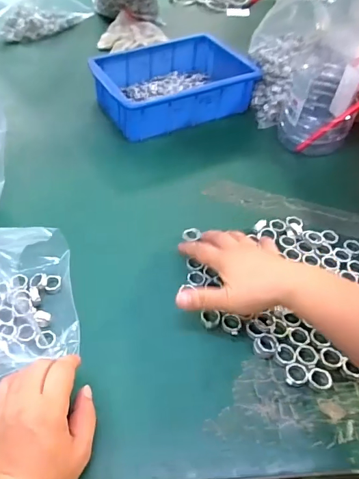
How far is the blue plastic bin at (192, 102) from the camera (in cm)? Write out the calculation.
Edges: (98, 104), (259, 69)
Real size ~ 28.1 cm
Size in pixels = sqrt((259 - 98)**2 + (104 - 69)**2) = 165 px
Focal length ~ 410 px
Depth = focal length * real size / size in pixels = 410 * 28.1 / 165 = 69.8 cm
